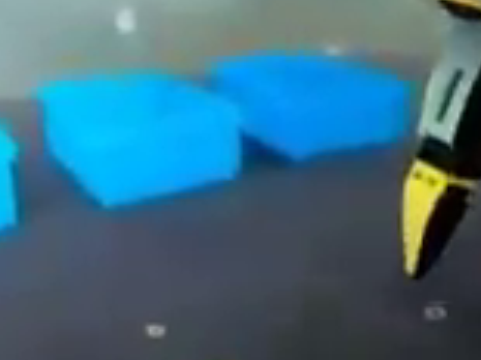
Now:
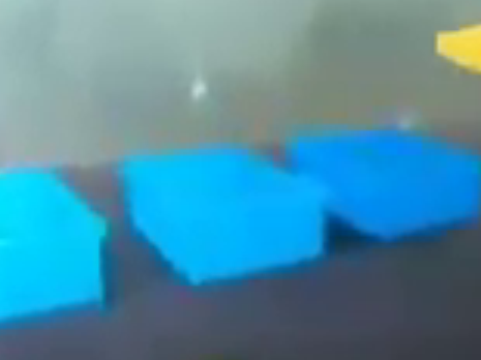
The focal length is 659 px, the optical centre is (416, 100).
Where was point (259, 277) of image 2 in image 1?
[178, 201]
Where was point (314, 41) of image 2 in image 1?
out of view
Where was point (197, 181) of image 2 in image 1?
[119, 109]
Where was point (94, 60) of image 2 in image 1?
out of view
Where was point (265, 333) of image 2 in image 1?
[181, 255]
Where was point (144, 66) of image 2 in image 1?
out of view
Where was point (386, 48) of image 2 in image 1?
out of view
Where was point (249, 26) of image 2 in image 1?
out of view
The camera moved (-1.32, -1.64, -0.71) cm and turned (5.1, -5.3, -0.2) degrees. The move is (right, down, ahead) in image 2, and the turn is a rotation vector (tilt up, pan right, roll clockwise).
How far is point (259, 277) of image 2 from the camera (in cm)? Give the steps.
Match in image 1: (178, 201)
Lens distortion: too large to triangulate
Depth by eye ≈ 43.0 cm
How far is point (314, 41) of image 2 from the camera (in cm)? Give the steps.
Match in image 1: out of view, so can't triangulate
Depth by eye ≈ 86.6 cm
